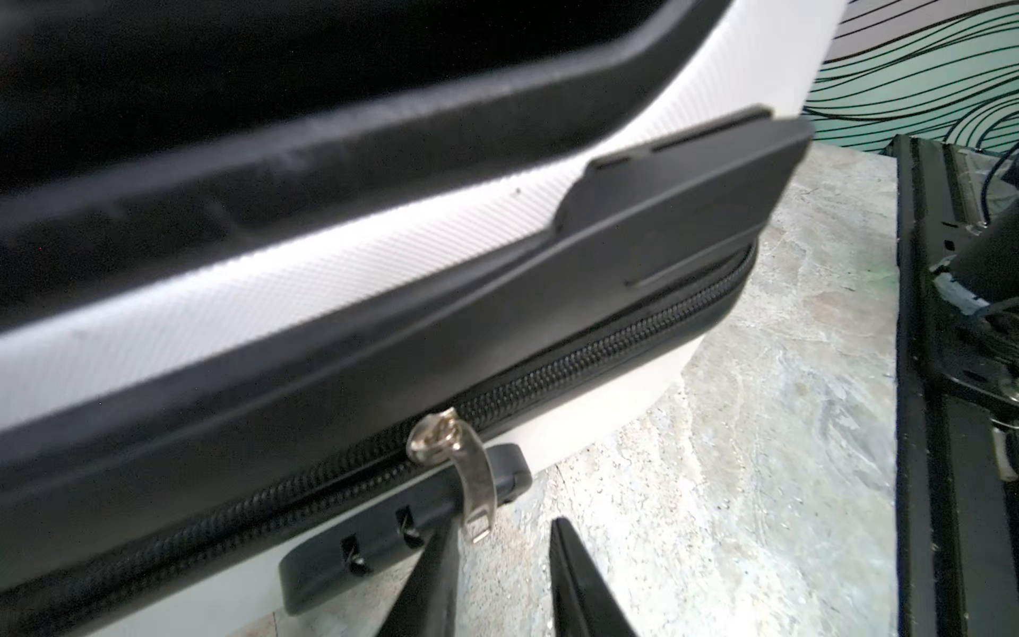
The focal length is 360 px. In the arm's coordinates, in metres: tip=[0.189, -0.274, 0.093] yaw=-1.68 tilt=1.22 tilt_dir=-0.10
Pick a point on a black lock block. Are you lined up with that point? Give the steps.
Black lock block: at (408, 528)
Where the gripper would land if lowered straight down: (510, 584)
Error right in the picture ≈ -0.026 m
Error up in the picture ≈ 0.000 m
Picture right, in the arm's axes = (cos(yaw), sin(yaw)) = (cos(-1.68), sin(-1.68)) = (-0.109, -0.994)
Picture up, in the arm's axes = (-sin(yaw), cos(yaw)) = (0.994, -0.109)
Move = error right × picture right + error up × picture up = -0.026 × (-0.109, -0.994) + 0.000 × (0.994, -0.109) = (0.003, 0.026) m
Goal = tip + move = (0.189, -0.274) + (0.003, 0.026) = (0.192, -0.248) m
Length of the move = √(0.003² + 0.026²) = 0.026 m
Lined up (within 0.02 m)? 0.026 ≥ 0.02, so no
